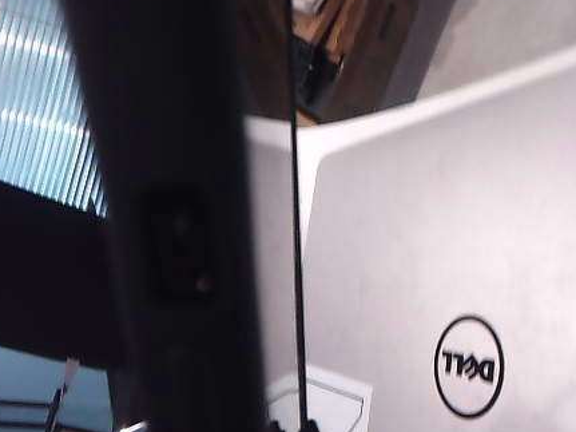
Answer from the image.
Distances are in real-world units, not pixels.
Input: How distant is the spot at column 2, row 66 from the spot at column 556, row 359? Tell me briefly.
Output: That's roughly 257.9 centimeters.
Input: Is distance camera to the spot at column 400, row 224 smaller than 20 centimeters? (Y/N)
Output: N
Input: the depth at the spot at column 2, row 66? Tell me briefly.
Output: 241.1 centimeters, roughly.
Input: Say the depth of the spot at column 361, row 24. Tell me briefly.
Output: It's roughly 158.5 centimeters from the lens.
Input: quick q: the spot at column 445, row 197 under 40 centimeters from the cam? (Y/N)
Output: Y
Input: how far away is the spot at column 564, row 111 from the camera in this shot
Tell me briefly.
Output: Around 21.9 centimeters.
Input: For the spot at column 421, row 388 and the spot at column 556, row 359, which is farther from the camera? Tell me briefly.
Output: It's the spot at column 421, row 388.
